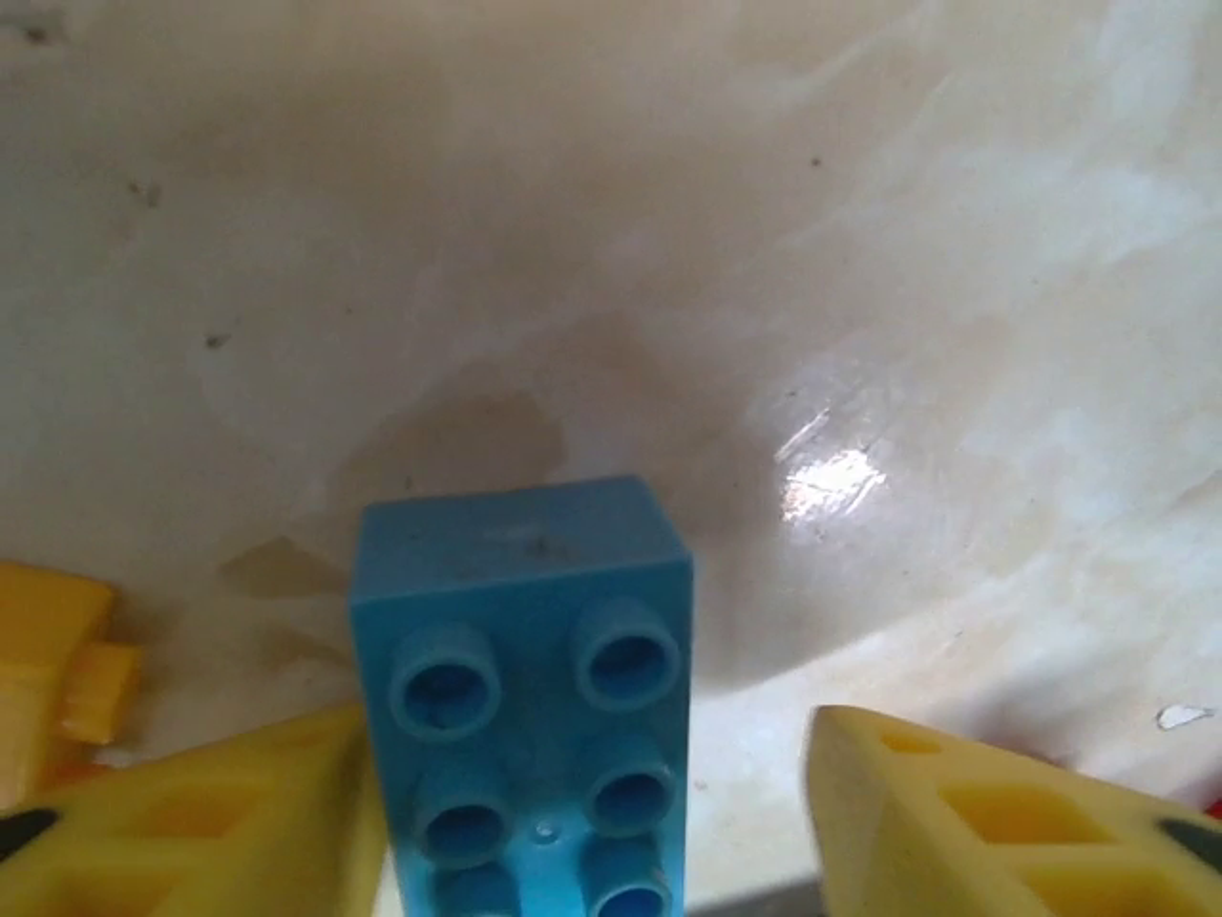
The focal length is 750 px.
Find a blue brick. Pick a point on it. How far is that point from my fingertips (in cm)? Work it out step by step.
Where the fingertips would meet: pixel (604, 739), depth: about 9.4 cm
Blue brick: pixel (524, 616), depth: about 6.7 cm
Forward = object depth - fingertip depth = 6.7 - 9.4 = -2.7 cm
Right of the fingertips: about -0.7 cm
Down from the fingertips: about -2.1 cm
Straight-line distance = sqrt(forward^2 + right^2 + down^2) = sqrt((-2.7)^2 + (-0.7)^2 + (-2.1)^2) = 3.5 cm
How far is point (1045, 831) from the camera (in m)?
0.070
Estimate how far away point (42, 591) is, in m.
0.073
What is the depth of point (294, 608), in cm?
8.4
